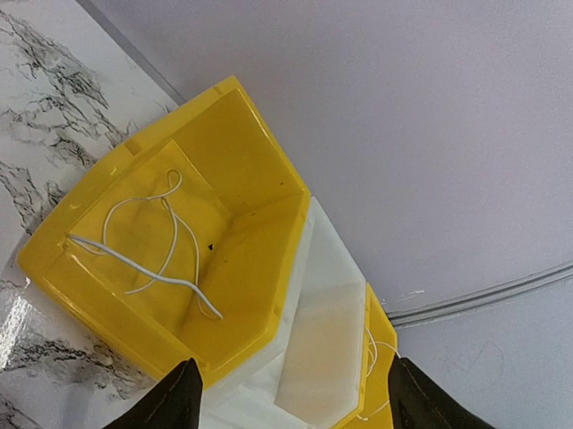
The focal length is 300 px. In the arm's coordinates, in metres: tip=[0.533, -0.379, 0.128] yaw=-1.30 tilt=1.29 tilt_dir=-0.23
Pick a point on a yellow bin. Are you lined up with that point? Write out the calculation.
Yellow bin: at (243, 200)
Spot straight below the gripper: (148, 372)
Gap right in the picture ≈ 0.068 m
Gap up in the picture ≈ 0.152 m
Picture right, in the arm's axes = (cos(yaw), sin(yaw)) = (cos(-1.30), sin(-1.30)) = (0.267, -0.964)
Picture up, in the arm's axes = (-sin(yaw), cos(yaw)) = (0.964, 0.267)
Move = gap right × picture right + gap up × picture up = 0.068 × (0.267, -0.964) + 0.152 × (0.964, 0.267) = (0.165, -0.025) m
Goal = tip + move = (0.533, -0.379) + (0.165, -0.025) = (0.698, -0.404) m
Distance to move = √(0.165² + (-0.025)²) = 0.167 m
Lined up (within 0.02 m)? 0.167 ≥ 0.02, so no
